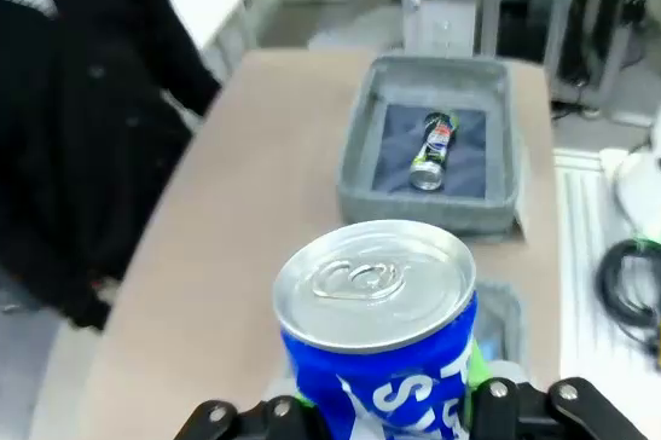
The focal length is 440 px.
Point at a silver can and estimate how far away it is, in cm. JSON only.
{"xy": [372, 287], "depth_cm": 11.1}
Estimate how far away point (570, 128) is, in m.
1.815
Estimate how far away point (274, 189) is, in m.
0.633
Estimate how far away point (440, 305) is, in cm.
10.2
